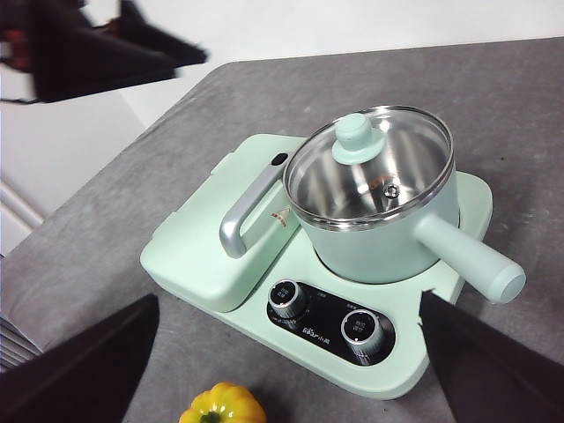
**Left or right: which way does the lid located at (374, 165) travel to reach the yellow pumpkin located at (230, 403) in this shot?**
left

**Up or down in the image: which way must the lid located at (374, 165) move to reach the yellow pumpkin located at (230, 403)?**
down

